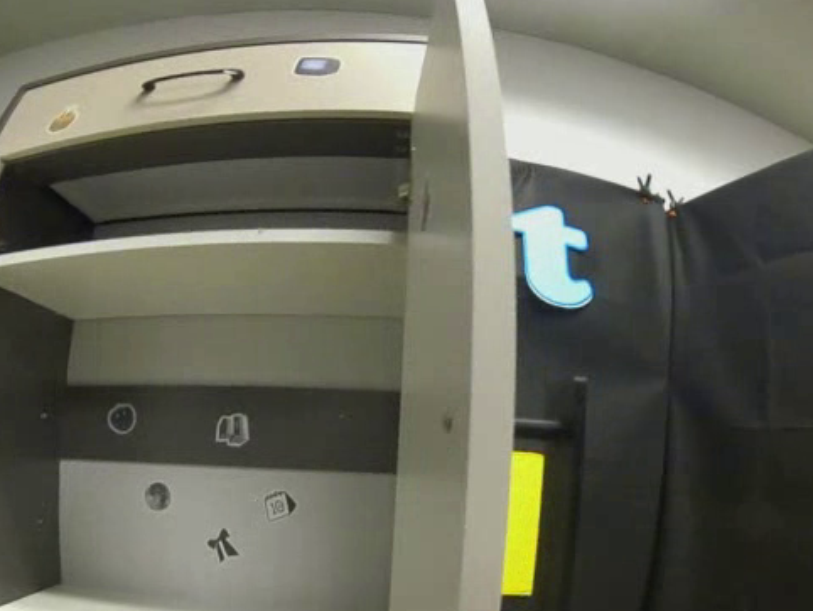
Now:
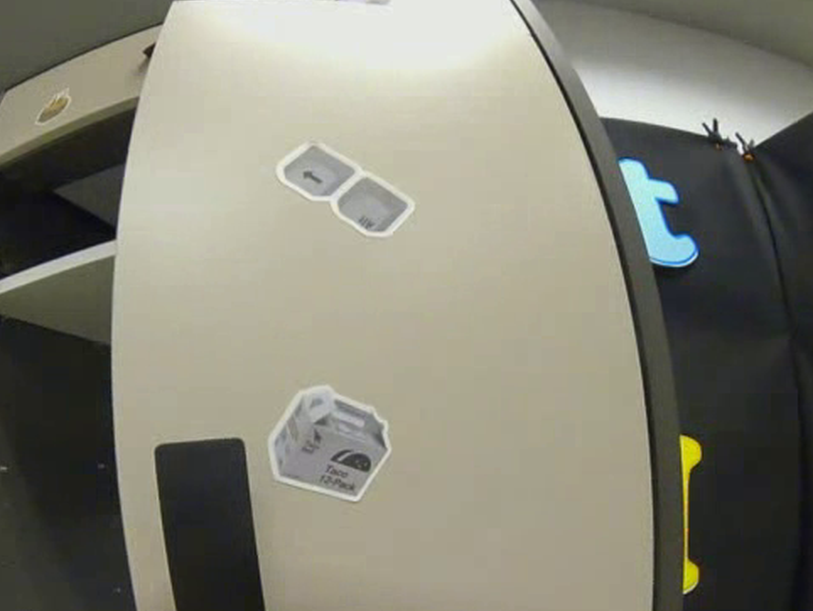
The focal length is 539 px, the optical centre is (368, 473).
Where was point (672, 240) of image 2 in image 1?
[569, 283]
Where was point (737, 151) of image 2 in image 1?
[663, 206]
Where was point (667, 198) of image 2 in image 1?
[576, 244]
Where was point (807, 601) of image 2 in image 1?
out of view
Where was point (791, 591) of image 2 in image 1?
[640, 606]
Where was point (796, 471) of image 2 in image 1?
[655, 499]
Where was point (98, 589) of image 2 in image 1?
[24, 520]
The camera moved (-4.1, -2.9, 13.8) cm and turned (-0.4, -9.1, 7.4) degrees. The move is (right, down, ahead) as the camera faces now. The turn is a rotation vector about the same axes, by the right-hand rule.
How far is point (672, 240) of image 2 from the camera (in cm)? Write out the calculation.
In image 1: (569, 283)
Lens distortion: too large to triangulate
Depth ≈ 81.6 cm
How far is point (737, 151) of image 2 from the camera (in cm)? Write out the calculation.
In image 1: (663, 206)
Lens distortion: too large to triangulate
Depth ≈ 80.5 cm
